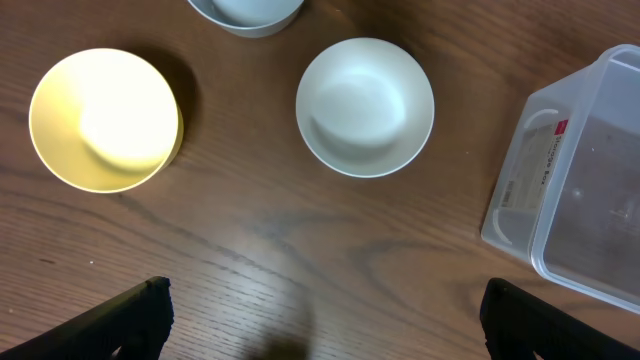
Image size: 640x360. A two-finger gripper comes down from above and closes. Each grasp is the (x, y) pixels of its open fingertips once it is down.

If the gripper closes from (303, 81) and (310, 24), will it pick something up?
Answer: No

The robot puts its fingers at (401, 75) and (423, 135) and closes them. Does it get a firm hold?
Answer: No

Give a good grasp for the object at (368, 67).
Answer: [[300, 67], [330, 91]]

